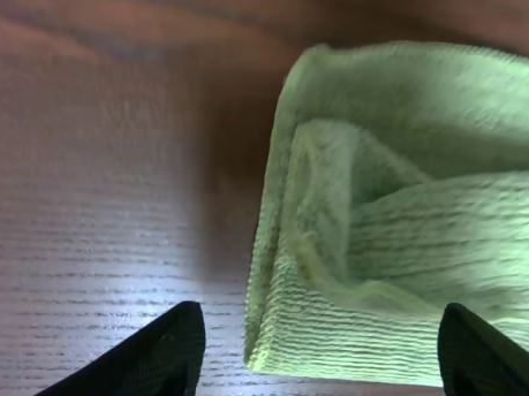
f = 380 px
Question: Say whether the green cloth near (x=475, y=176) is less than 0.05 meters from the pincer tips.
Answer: No.

